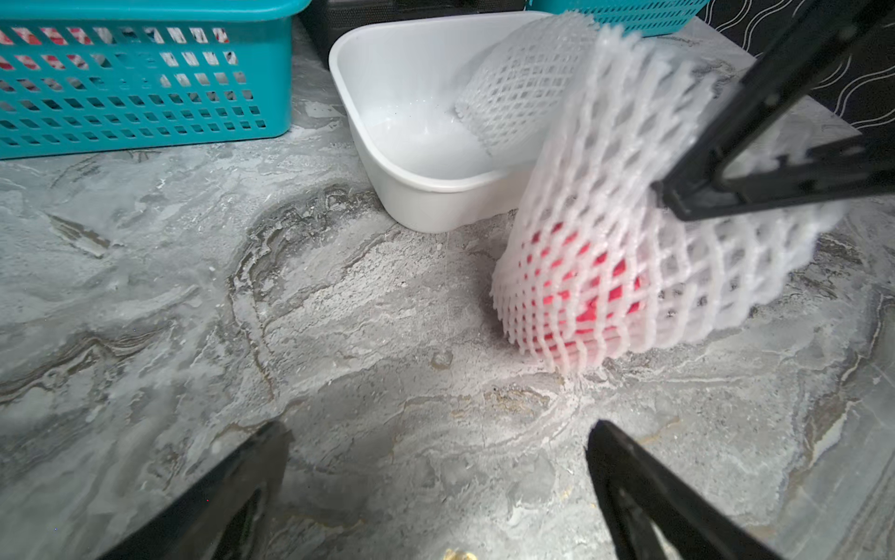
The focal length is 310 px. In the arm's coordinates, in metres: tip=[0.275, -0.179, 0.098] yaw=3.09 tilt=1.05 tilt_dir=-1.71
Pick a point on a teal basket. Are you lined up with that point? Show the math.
Teal basket: pixel (119, 74)
Where the gripper would land if lowered straight down: (416, 458)
Error right in the image ≈ -0.189 m
Error up in the image ≈ 0.178 m
Image right, in the arm's axes = (cos(yaw), sin(yaw)) = (cos(3.09), sin(3.09)) = (-0.999, 0.052)
Image up, in the arm's axes = (-sin(yaw), cos(yaw)) = (-0.052, -0.999)
Move = error right × image right + error up × image up = -0.189 × (-0.999, 0.052) + 0.178 × (-0.052, -0.999) = (0.180, -0.188) m
New position = tip + move = (0.275, -0.179) + (0.180, -0.188) = (0.455, -0.367) m
Distance to move = √(0.180² + (-0.188)²) = 0.260 m
Lined up (within 0.02 m)? 0.260 ≥ 0.02, so no
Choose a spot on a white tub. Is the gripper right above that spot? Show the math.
White tub: pixel (402, 66)
Where the gripper would land if lowered straight down: (416, 458)
Error right in the image ≈ -0.028 m
Error up in the image ≈ 0.264 m
Image right, in the arm's axes = (cos(yaw), sin(yaw)) = (cos(3.09), sin(3.09)) = (-0.999, 0.052)
Image up, in the arm's axes = (-sin(yaw), cos(yaw)) = (-0.052, -0.999)
Move = error right × image right + error up × image up = -0.028 × (-0.999, 0.052) + 0.264 × (-0.052, -0.999) = (0.014, -0.265) m
New position = tip + move = (0.275, -0.179) + (0.014, -0.265) = (0.289, -0.444) m
Distance to move = √(0.014² + (-0.265)²) = 0.265 m
Lined up (within 0.02 m)? 0.265 ≥ 0.02, so no
